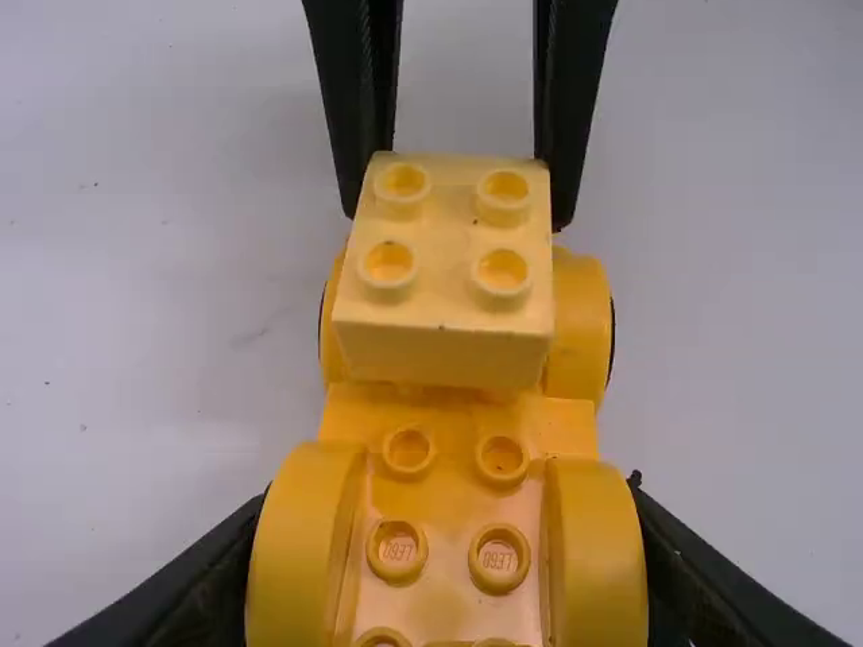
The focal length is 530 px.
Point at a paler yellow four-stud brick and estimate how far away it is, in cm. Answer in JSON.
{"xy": [445, 356], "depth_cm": 8.2}
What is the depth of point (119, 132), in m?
0.186
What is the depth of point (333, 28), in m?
0.085
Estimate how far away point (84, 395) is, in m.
0.124
